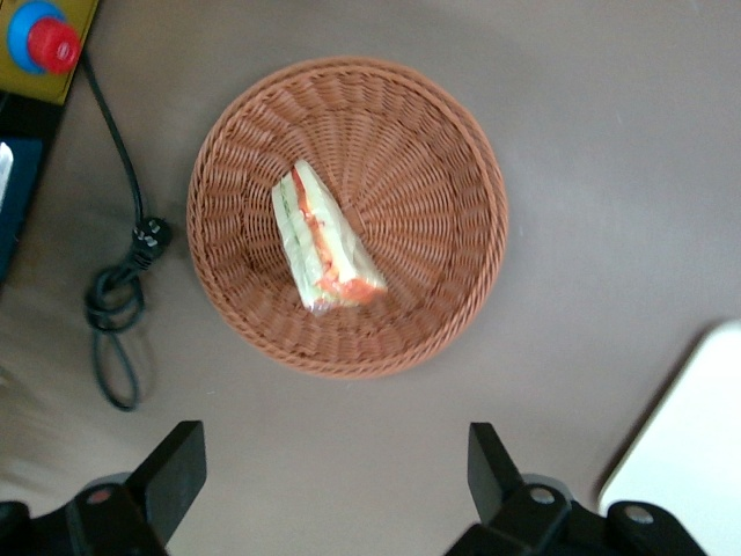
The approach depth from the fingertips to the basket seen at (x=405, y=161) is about 29.6 centimeters.
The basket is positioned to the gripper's right.
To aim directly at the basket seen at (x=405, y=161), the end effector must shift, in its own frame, up.
